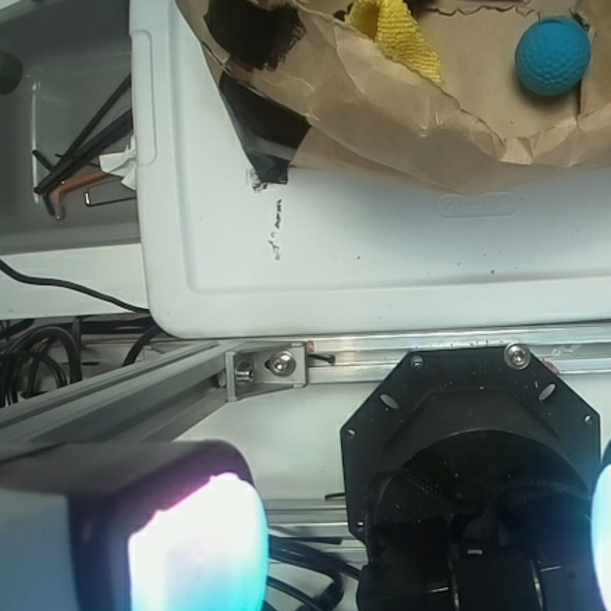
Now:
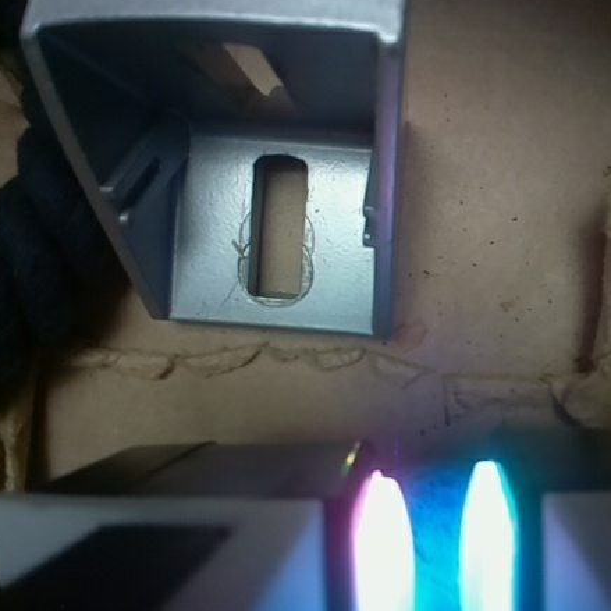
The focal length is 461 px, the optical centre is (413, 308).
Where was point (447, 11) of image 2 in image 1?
out of view
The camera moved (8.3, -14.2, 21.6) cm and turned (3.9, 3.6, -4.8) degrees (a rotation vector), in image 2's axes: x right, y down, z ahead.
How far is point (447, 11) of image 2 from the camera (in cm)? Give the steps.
In image 1: out of view, so can't triangulate
Depth by eye ≈ 8.4 cm
